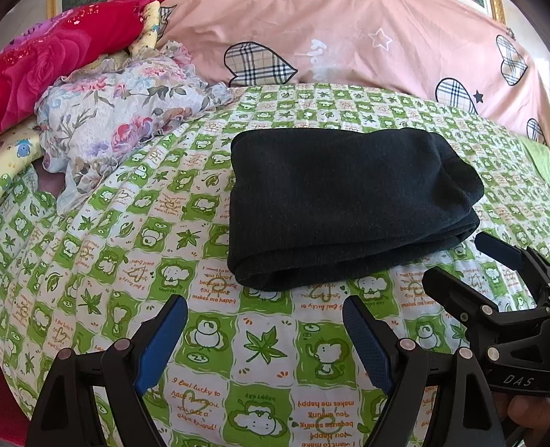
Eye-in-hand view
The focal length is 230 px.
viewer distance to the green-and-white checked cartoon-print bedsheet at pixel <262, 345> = 13.7 cm
